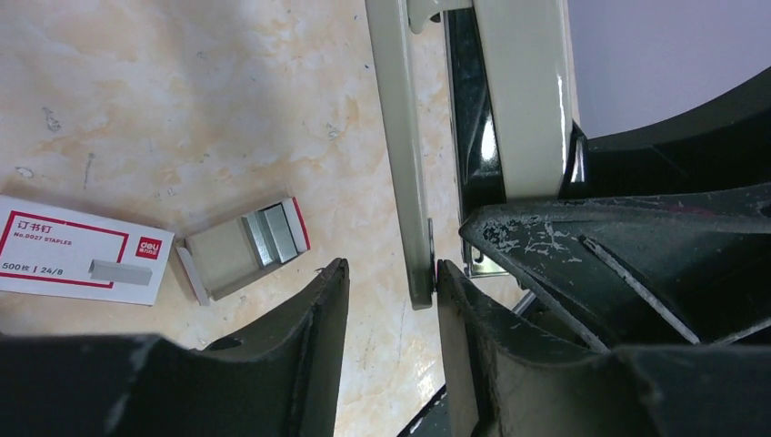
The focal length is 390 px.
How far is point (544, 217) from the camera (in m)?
0.113
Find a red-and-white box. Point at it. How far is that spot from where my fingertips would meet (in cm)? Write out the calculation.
Where the fingertips would meet: at (391, 269), depth ≈ 14.9 cm
Red-and-white box: at (78, 255), depth ≈ 17.5 cm
Ahead = object depth - fingertip depth = 17.5 - 14.9 = 2.6 cm
Right of the fingertips ≈ -14.1 cm
Down from the fingertips ≈ -0.3 cm
Straight-line distance = sqrt(ahead^2 + right^2 + down^2) = sqrt(2.6^2 + (-14.1)^2 + (-0.3)^2) = 14.3 cm
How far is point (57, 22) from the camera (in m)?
0.176
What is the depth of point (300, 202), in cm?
26.8
